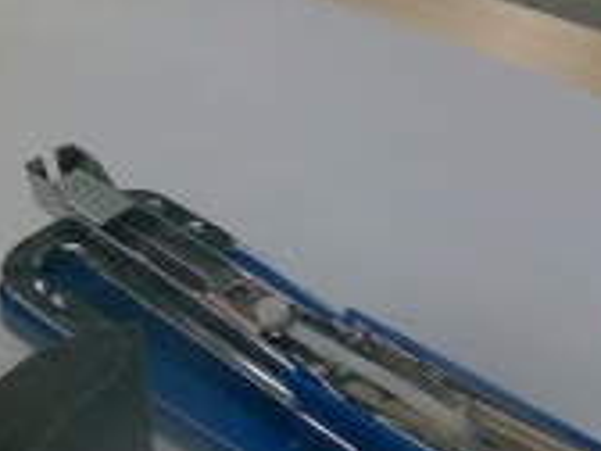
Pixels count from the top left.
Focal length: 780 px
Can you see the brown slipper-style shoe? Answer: no
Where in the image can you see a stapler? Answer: column 391, row 413
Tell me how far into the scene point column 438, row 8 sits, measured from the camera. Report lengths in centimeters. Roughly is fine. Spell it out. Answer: forty-three centimetres
